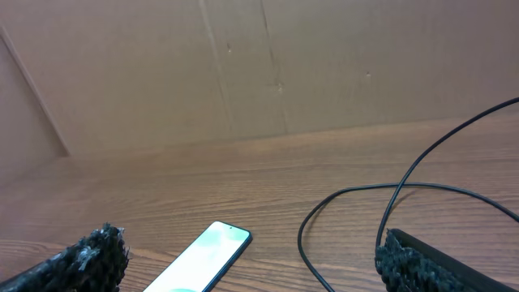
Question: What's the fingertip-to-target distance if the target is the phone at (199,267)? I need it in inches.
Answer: The Euclidean distance from the gripper fingertips to the phone at (199,267) is 10.8 inches.

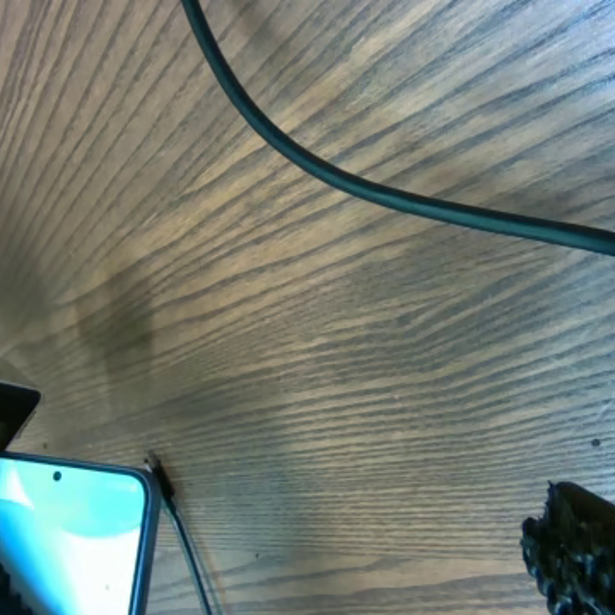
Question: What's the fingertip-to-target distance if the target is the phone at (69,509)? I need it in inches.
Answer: The Euclidean distance from the gripper fingertips to the phone at (69,509) is 4.8 inches.

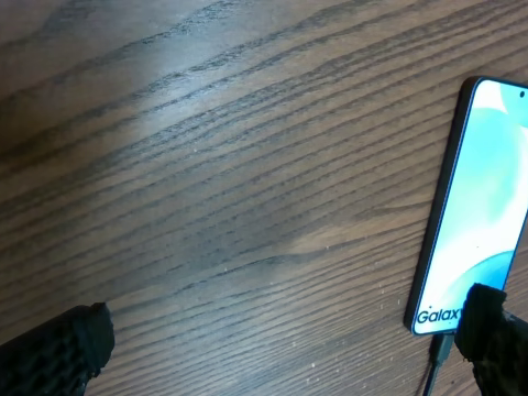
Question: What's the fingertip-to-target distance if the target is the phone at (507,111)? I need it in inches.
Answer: The Euclidean distance from the gripper fingertips to the phone at (507,111) is 7.3 inches.

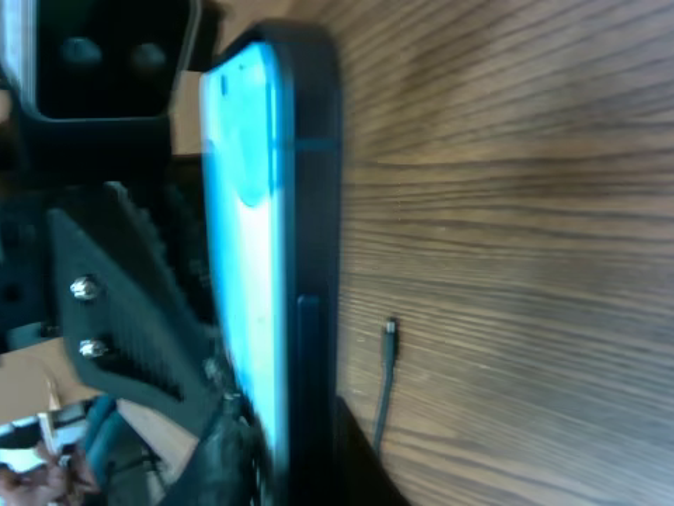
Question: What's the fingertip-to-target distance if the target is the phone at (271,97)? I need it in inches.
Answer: The Euclidean distance from the gripper fingertips to the phone at (271,97) is 2.6 inches.

